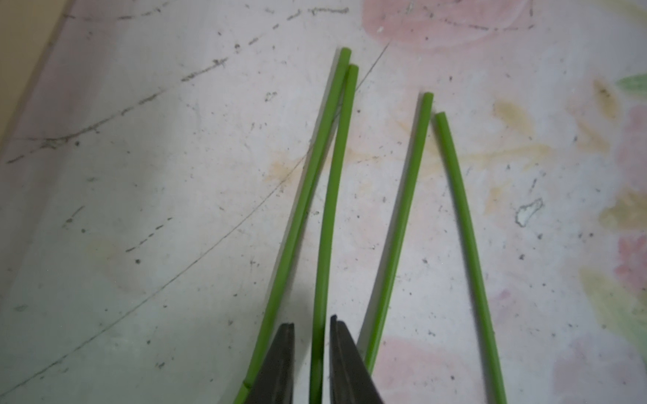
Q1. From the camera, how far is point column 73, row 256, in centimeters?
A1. I'd estimate 9.5 centimeters.

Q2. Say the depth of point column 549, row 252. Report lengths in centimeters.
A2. Estimated at 13.4 centimeters.

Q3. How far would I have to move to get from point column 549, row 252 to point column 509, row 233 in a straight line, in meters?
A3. Roughly 0.025 meters in a straight line.

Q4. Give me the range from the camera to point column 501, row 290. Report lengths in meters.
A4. Approximately 0.129 meters.

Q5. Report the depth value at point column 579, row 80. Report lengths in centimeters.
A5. 13.8 centimeters.

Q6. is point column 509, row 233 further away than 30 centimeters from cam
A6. No

